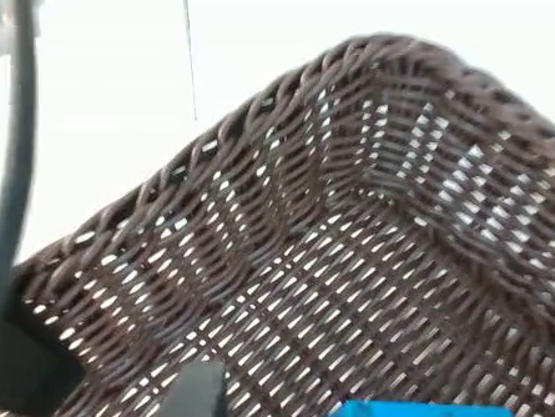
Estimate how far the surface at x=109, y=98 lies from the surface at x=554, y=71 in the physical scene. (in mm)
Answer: 433 millimetres
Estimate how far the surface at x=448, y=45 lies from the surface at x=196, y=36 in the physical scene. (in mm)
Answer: 238 millimetres
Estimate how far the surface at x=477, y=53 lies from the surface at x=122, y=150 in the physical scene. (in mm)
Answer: 343 millimetres
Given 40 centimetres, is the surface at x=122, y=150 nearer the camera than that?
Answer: no
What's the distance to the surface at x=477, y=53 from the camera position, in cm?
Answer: 48.1 centimetres
